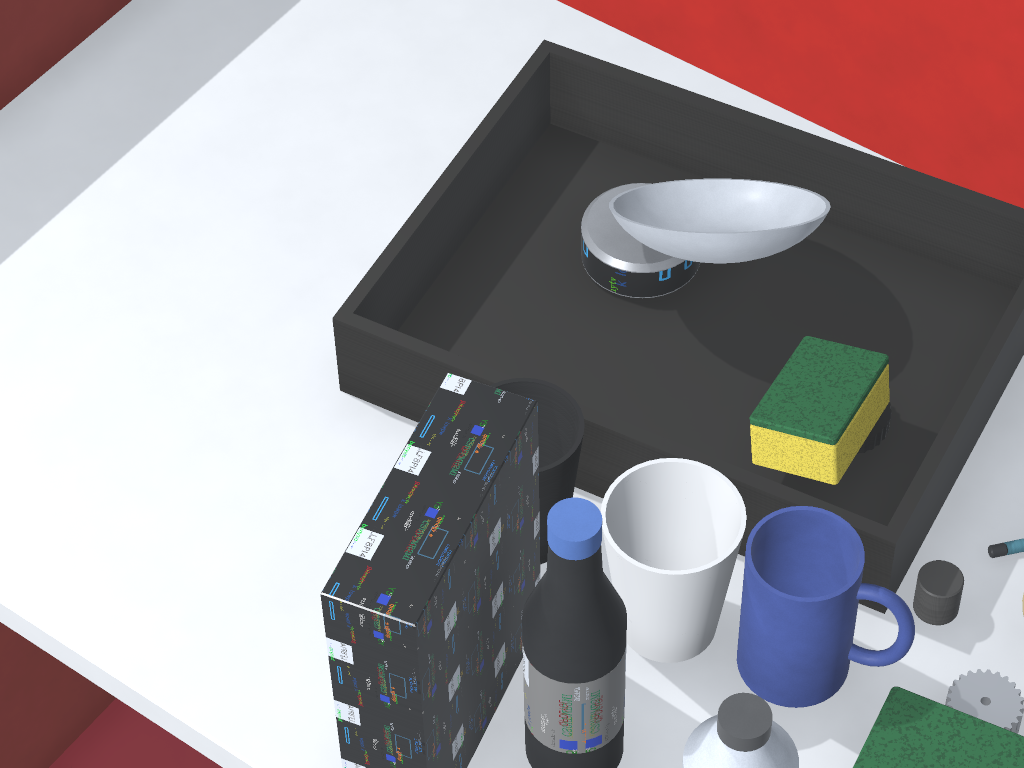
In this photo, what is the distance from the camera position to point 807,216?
1.806 m

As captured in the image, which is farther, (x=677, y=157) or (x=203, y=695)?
(x=677, y=157)

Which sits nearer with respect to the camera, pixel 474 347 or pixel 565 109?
pixel 474 347

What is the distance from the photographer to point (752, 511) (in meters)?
1.666

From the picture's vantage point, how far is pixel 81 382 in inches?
71.21

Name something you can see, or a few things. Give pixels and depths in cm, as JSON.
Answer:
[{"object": "box", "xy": [437, 584], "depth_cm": 142.5}, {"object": "sponge", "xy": [820, 409], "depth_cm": 169.2}]

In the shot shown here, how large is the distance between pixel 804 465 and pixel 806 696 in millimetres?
157

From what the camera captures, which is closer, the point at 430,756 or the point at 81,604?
the point at 430,756

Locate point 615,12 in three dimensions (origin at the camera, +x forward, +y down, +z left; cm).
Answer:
(223.1, -31.3, -8.7)

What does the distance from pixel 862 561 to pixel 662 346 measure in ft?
0.997

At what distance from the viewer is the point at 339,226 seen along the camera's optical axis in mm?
1898

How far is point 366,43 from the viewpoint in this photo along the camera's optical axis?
6.625 feet

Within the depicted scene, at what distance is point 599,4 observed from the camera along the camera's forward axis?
7.340 ft

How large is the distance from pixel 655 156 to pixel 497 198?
0.120m

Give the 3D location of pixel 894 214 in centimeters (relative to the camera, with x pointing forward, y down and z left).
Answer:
(184.6, -11.8, -26.7)

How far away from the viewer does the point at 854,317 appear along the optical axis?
1.830 meters

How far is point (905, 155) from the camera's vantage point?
2.126 m

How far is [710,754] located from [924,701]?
0.186m
